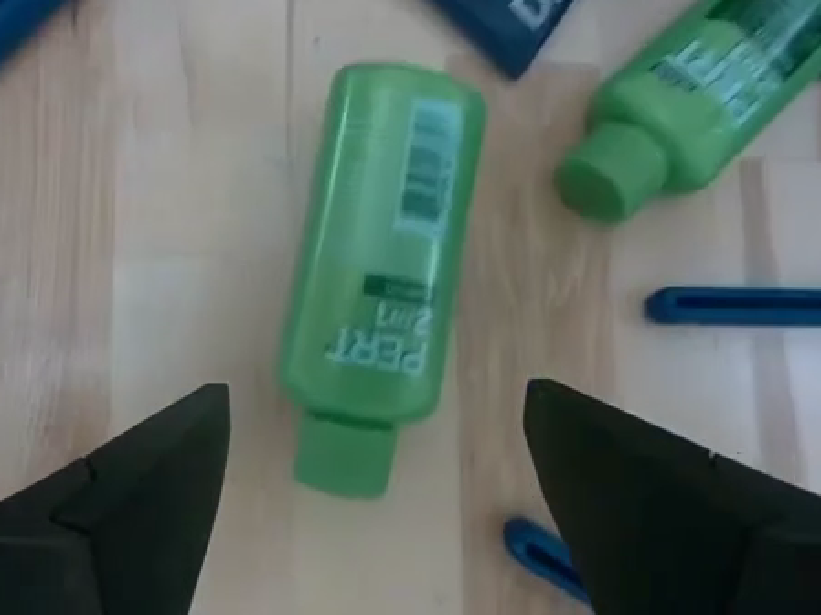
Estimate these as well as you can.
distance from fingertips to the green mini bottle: 3 centimetres
